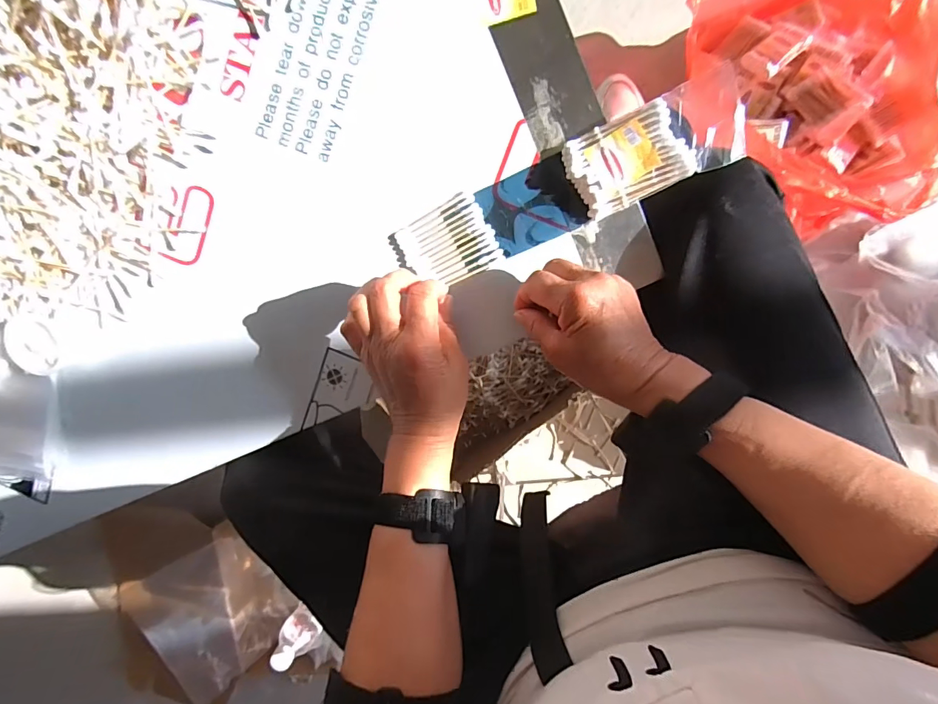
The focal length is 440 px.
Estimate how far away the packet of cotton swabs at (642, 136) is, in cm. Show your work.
Opposite edges: (573, 184), (743, 105)
Physical size ≈ 14.0 cm
Size in pixels = √((743 - 573)² + (184 - 105)²) = 187 px
Depth = focal length × physical size / size in pixels = 440 × 14.0 / 187 = 32.9 cm
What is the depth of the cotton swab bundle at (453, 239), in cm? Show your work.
Opposite edges: (400, 266), (484, 218)
Physical size ≈ 8.1 cm
Size in pixels = √((484 - 400)² + (266 - 218)²) = 97 px
Depth = focal length × physical size / size in pixels = 440 × 8.1 / 97 = 36.7 cm
